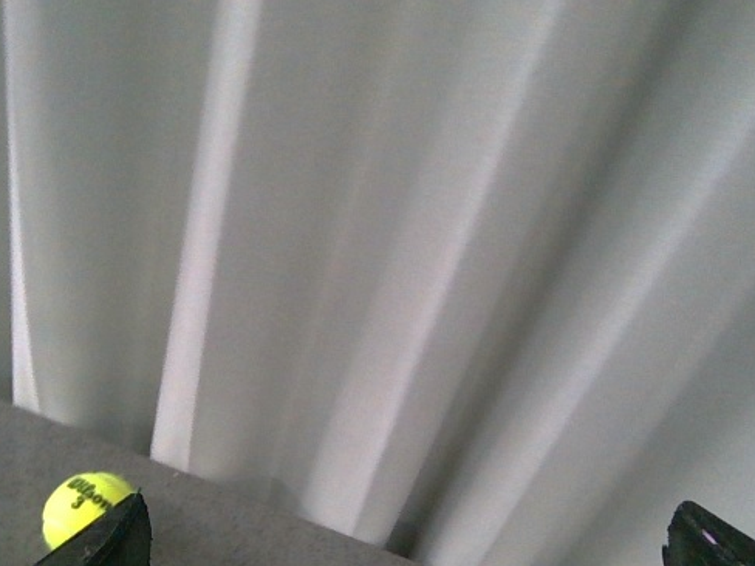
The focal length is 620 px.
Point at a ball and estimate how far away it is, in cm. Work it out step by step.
Position in the image: (88, 494)
Edge pixels: (41, 528), (115, 475)
Apparent size = sqrt((115 - 41)^2 + (528 - 475)^2) = 91 px
Real size: about 6.8 cm
Depth = focal length * real size / apparent size = 620 * 6.8 / 91 = 46.3 cm
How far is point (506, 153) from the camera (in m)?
0.37
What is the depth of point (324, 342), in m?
0.51
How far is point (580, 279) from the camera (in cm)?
42.8
